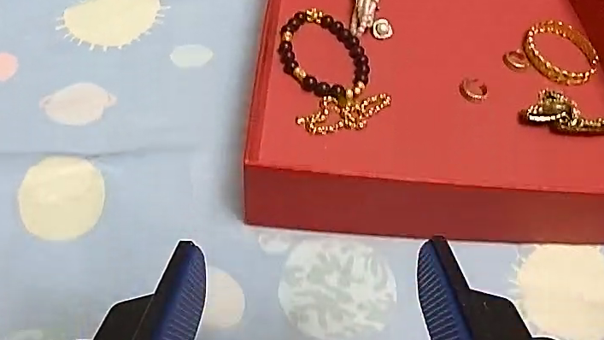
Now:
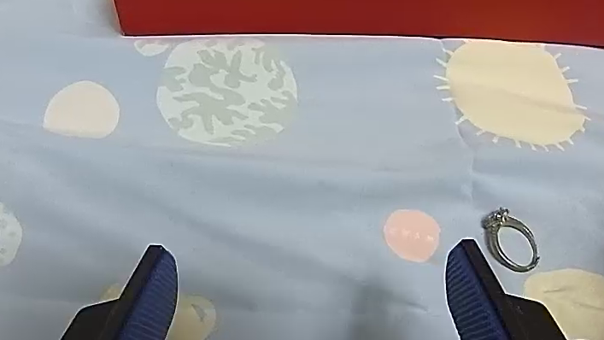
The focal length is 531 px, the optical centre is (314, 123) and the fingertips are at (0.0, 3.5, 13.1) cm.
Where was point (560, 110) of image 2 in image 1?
out of view
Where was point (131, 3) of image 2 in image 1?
[260, 208]
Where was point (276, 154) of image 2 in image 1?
out of view
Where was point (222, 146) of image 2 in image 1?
out of view
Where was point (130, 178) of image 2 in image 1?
out of view
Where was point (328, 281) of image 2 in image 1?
out of view
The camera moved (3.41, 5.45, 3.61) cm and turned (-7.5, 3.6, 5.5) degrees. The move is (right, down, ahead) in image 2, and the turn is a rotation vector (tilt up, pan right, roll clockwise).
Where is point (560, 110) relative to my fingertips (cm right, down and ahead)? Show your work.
Match in image 1: out of view, so can't triangulate
Depth ≈ 20.9 cm
Right of the camera ≈ 10.5 cm
Down from the camera ≈ -0.6 cm
From the fingertips = (right, down, depth) − fingertips = (10.5, -0.6, 20.9) − (0.0, 3.5, 13.1) = (10.5, -4.1, 7.8) cm
Between the fingers? no
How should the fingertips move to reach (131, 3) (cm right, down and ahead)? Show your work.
Match in image 1: (260, 208)
Lens distortion: large, but it has little effect on this depth
Without the rotation = (260, 208) rotated by (7.5, -3.6, -5.5) degrees = (232, 145)
Parallax in y = 145 − 3 = 142 px
Pixels from centre = 145 − 123 = 22 px
Depth = (focal length × move down − pixels from centre × move ahead) ÷ parallax = (531 × 5.45 − 22 × 3.61) ÷ 142 = (2893.95 − 79.42) ÷ 142 = 2814.53 ÷ 142 = 19.8 cm
Right of the camera ≈ -7.2 cm
Down from the camera ≈ -4.8 cm
From the fingertips = (right, down, depth) − fingertips = (-7.2, -4.8, 19.8) − (0.0, 3.5, 13.1) = (-7.2, -8.3, 6.7) cm
Between the fingers? no
